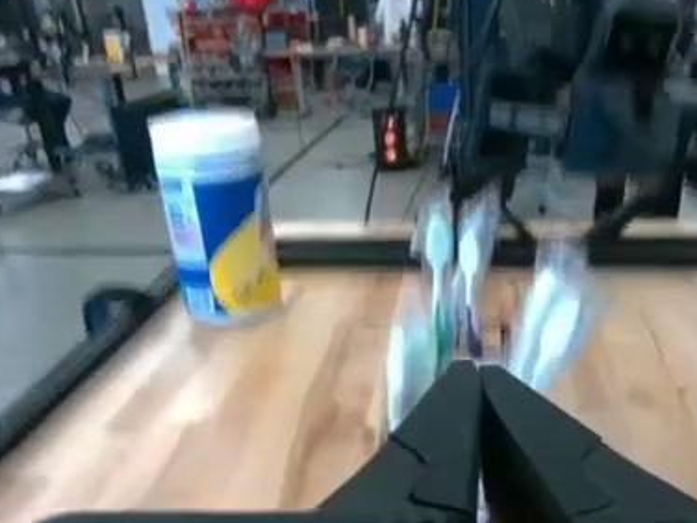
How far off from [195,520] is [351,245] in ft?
2.701

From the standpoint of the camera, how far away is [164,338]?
2.225 ft

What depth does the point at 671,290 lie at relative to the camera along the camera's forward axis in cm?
67.6

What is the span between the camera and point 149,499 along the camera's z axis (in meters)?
0.462

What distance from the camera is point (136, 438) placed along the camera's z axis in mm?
526

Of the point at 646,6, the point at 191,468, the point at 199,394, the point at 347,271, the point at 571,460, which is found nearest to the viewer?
the point at 571,460

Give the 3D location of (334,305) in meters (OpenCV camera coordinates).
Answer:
(-0.014, 0.052, 0.715)

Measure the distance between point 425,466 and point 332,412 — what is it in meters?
0.480

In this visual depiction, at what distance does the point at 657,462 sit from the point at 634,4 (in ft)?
1.078

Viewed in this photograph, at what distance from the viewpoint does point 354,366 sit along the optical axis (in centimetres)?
59.3

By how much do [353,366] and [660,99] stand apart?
36.7 cm

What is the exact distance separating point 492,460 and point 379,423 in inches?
17.35

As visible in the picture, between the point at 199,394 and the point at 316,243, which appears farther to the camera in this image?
the point at 316,243

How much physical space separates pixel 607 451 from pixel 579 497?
0.013m

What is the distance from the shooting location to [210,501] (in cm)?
45.2

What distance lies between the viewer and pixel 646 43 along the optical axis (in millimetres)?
348

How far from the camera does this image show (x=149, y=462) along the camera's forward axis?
0.498 meters

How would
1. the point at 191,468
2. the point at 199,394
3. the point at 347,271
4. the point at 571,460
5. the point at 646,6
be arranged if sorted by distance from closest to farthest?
the point at 571,460
the point at 646,6
the point at 191,468
the point at 199,394
the point at 347,271

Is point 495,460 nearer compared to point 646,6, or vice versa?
point 495,460

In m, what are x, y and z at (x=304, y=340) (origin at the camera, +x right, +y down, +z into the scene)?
(-0.044, 0.084, 0.646)

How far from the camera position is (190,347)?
656 millimetres

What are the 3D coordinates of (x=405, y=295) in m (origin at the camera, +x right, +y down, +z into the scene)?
(0.069, 0.042, 0.719)

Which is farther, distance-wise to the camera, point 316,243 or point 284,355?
point 316,243
